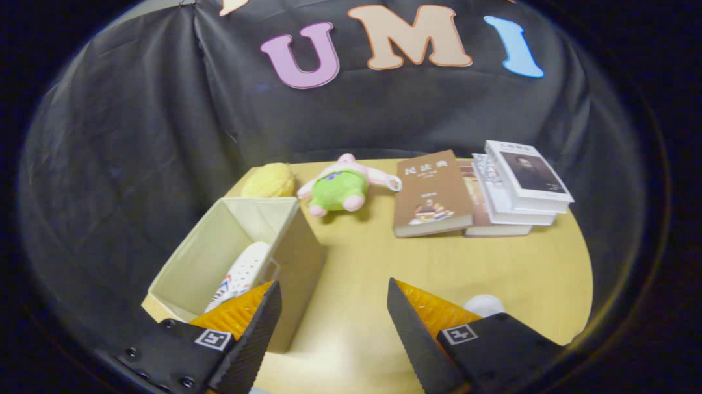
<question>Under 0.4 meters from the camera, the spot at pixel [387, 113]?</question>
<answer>no</answer>
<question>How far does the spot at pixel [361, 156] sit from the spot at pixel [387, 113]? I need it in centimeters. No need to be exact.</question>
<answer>23 centimeters</answer>
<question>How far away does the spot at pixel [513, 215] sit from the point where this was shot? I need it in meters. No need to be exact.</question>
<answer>0.34 meters</answer>
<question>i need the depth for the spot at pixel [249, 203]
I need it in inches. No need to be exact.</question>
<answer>14 inches</answer>
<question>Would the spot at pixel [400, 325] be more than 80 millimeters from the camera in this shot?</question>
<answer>yes</answer>
